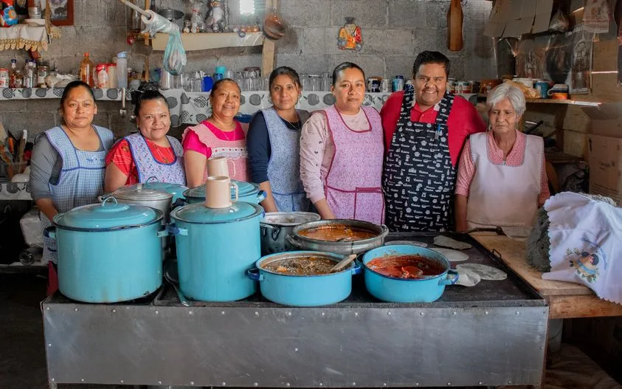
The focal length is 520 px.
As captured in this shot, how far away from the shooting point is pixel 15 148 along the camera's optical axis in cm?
530

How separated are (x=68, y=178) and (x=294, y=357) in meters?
1.76

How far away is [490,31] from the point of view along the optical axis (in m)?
4.68

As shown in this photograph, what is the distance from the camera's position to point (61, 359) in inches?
70.4

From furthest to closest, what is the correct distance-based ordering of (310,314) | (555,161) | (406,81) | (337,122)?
(406,81) > (555,161) > (337,122) > (310,314)

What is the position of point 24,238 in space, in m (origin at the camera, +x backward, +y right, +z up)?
(-4.77, -2.62, -0.40)

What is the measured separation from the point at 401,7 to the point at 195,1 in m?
2.04

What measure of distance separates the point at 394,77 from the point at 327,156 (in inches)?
98.5

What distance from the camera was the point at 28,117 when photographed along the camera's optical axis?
541 cm

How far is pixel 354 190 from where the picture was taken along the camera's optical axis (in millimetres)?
2797

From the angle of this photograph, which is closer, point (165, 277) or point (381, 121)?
point (165, 277)

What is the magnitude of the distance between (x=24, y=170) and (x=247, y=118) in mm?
2392

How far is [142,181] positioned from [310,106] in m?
2.22

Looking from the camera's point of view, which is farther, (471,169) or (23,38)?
(23,38)

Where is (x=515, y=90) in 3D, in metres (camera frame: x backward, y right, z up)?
(-2.71, 1.06, 0.54)

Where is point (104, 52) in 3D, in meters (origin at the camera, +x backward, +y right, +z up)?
(-5.29, -2.10, 1.44)

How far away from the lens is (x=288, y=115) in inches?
117

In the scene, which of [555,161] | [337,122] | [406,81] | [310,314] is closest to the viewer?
[310,314]

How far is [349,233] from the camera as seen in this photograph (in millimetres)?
2115

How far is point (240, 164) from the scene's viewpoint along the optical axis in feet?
9.66

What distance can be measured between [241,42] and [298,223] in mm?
3353

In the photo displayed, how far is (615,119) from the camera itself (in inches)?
118

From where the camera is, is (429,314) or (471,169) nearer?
(429,314)
